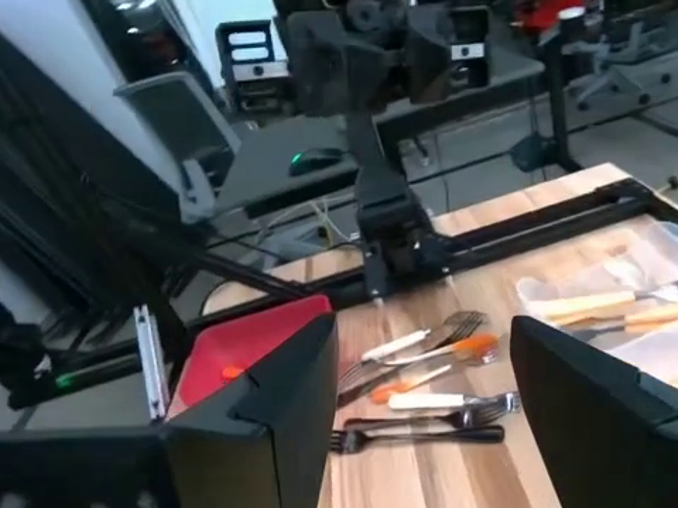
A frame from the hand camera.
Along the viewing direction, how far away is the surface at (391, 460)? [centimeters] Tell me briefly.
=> Seen from the camera, the surface at (391, 460) lies at a depth of 44.7 cm.
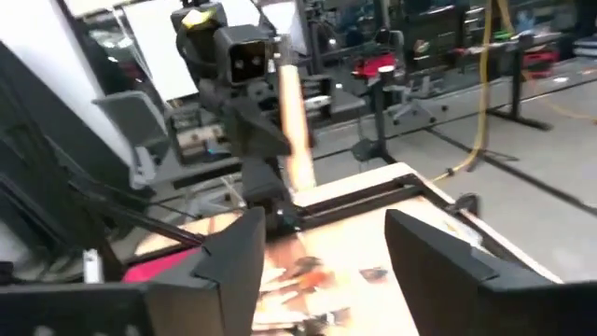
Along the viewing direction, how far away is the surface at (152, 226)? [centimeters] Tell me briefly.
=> Seen from the camera, the surface at (152, 226) lies at a depth of 62.7 cm.
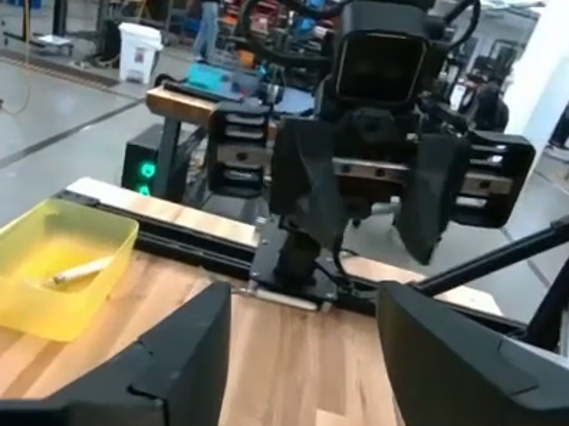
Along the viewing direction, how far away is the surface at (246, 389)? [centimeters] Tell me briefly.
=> Seen from the camera, the surface at (246, 389) lies at a depth of 48.0 cm.
